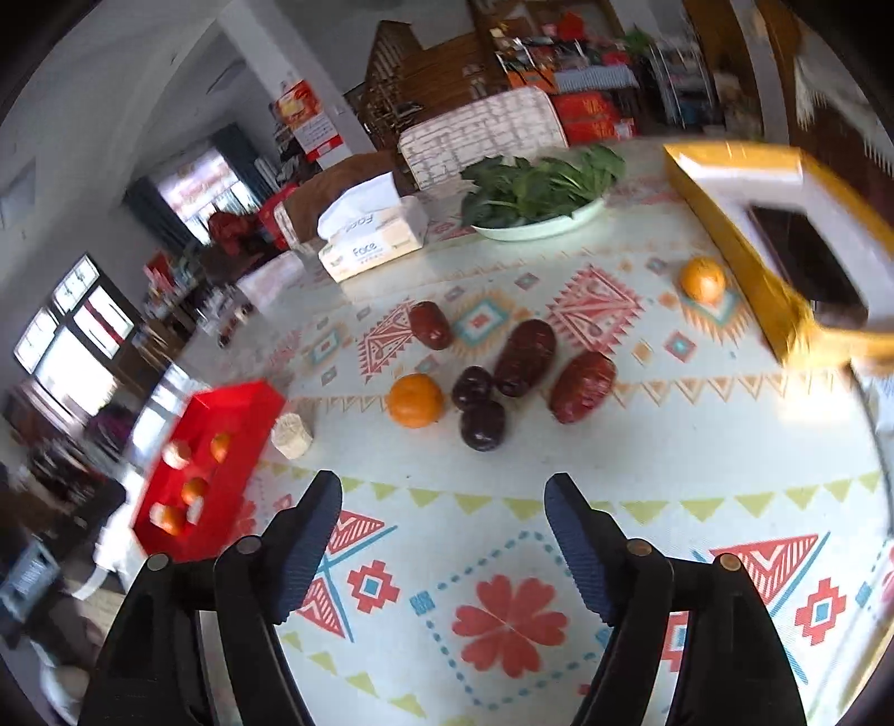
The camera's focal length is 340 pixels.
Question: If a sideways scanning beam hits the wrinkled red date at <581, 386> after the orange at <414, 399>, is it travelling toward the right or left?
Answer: right

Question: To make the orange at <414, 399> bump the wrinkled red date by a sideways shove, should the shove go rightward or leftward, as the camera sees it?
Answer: rightward

